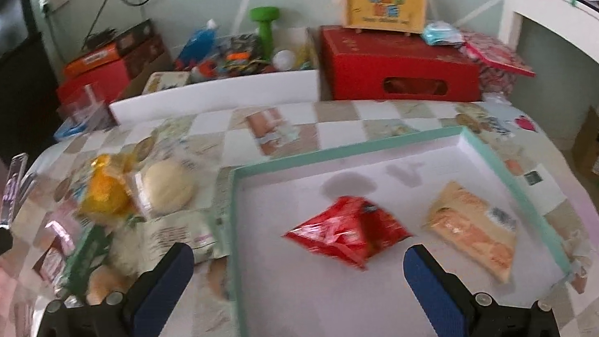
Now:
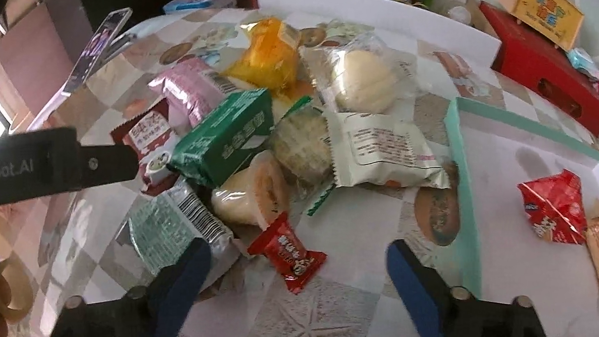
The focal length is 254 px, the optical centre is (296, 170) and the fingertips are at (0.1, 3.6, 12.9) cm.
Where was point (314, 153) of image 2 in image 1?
[130, 258]
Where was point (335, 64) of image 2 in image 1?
[137, 184]
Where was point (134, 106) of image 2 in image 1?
[44, 242]
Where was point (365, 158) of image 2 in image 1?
[154, 255]
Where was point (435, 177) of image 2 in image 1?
[213, 250]
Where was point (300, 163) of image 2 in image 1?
[125, 267]
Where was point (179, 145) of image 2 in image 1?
[63, 271]
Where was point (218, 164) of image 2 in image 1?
[78, 281]
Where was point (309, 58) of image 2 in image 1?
[128, 181]
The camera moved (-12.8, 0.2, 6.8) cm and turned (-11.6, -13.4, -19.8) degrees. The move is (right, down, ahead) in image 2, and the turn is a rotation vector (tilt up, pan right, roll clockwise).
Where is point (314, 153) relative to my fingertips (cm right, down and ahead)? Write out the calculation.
Match in image 1: (130, 258)
Lens distortion: too large to triangulate
Depth by eye ≈ 16.2 cm
Right of the camera = (x − centre x) × depth / focal length = (314 − 296) × 16.2 / 254 = 1.1 cm
Down from the camera = (y − centre y) × depth / focal length = (153 − 170) × 16.2 / 254 = -1.1 cm
From the fingertips = (right, down, depth) − fingertips = (1.1, -1.1, 16.2) − (0.1, 3.6, 12.9) = (1.0, -4.7, 3.3) cm
Between the fingers? no
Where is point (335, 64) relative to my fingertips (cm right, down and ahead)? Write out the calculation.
Match in image 1: (137, 184)
Lens distortion: too large to triangulate
Depth by eye ≈ 18.9 cm
Right of the camera ≈ 3.1 cm
Down from the camera ≈ -8.5 cm
From the fingertips = (right, down, depth) − fingertips = (3.1, -8.5, 18.9) − (0.1, 3.6, 12.9) = (3.0, -12.1, 6.0) cm
Between the fingers? no
